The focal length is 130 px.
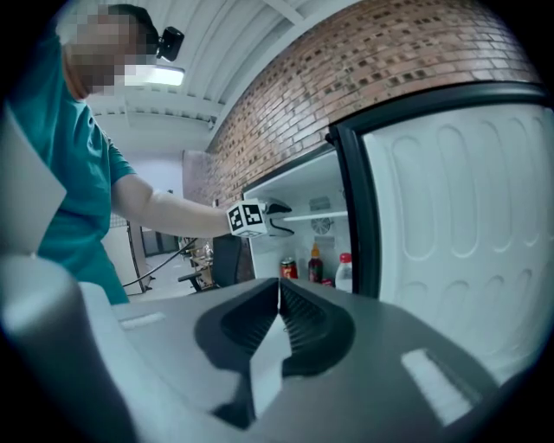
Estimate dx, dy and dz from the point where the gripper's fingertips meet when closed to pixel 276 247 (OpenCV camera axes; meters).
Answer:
(-0.006, 0.077, 0.423)

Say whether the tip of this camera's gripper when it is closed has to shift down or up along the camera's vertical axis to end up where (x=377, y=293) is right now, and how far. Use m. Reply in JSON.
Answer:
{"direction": "down", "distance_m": 0.054}

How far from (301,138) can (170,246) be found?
6.624 metres

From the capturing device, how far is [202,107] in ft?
4.498

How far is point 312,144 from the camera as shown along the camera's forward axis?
60.5 centimetres

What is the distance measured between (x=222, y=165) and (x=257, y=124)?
793 millimetres

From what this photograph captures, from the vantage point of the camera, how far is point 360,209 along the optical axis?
15.1 cm

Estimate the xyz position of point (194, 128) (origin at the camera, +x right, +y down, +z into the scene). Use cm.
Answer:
(-137.1, -141.9, 163.6)

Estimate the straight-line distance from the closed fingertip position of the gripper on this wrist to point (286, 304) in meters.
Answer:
0.026

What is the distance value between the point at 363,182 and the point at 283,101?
2.931ft

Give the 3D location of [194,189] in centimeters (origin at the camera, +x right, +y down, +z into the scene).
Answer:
(-225.3, -72.9, 304.8)

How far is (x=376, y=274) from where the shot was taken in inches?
5.52

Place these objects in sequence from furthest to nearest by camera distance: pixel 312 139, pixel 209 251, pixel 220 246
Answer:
pixel 209 251
pixel 220 246
pixel 312 139

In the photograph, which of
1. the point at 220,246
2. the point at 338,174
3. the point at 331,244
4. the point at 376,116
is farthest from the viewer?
the point at 220,246

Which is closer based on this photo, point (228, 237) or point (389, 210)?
point (389, 210)

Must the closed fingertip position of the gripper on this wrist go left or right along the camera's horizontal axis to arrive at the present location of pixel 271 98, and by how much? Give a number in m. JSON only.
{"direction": "left", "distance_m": 0.053}

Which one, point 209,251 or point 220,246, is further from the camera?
point 209,251

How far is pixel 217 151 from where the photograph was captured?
1568 millimetres

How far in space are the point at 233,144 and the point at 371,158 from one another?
1.412 meters

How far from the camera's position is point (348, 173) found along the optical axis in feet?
0.516

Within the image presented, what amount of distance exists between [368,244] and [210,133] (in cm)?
247.2

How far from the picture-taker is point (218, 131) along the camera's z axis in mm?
1517

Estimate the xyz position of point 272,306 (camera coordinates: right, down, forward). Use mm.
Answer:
(-6, 76, 97)

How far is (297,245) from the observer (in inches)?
22.03

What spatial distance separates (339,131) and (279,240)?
45.6cm

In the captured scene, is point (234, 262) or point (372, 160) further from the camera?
point (234, 262)

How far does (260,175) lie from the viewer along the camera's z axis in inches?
37.01
